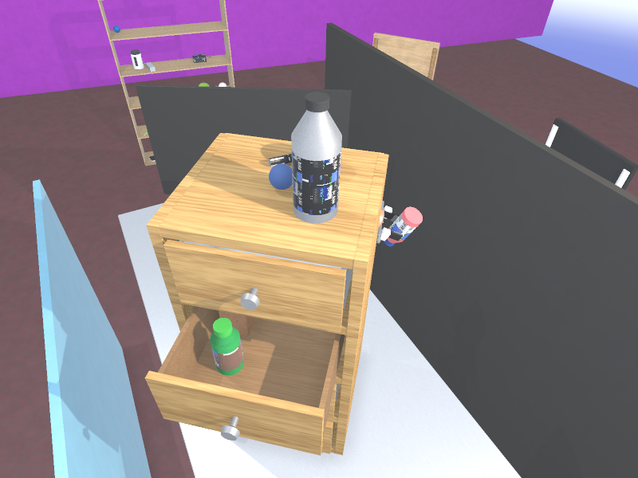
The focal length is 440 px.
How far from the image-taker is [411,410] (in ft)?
3.45

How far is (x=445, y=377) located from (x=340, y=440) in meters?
0.72

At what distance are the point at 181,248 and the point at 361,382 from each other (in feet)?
2.20

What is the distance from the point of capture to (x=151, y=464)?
1638 millimetres

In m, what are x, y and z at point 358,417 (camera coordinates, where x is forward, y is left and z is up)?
(1.036, -0.093, -0.422)

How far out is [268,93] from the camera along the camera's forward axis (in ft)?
4.08

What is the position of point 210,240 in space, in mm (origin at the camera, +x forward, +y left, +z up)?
(607, 149, -3)

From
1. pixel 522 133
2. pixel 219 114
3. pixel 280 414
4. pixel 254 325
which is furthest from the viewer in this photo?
pixel 219 114

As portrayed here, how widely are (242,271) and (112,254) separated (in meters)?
2.12

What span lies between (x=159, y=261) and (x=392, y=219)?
63.9cm

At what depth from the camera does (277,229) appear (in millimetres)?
614

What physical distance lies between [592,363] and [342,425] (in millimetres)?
565

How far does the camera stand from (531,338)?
110.1 centimetres

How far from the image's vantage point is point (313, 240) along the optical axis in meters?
0.60

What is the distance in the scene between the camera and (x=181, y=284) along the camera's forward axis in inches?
26.31

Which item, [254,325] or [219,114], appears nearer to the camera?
[254,325]

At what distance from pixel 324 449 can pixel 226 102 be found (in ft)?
3.11

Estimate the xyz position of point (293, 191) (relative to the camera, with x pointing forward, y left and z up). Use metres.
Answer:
(0.613, 0.035, 0.066)

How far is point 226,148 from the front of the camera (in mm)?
773

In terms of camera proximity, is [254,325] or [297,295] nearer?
[297,295]

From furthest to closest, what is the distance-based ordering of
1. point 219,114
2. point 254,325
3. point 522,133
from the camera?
point 219,114
point 522,133
point 254,325

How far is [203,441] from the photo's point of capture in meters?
0.99
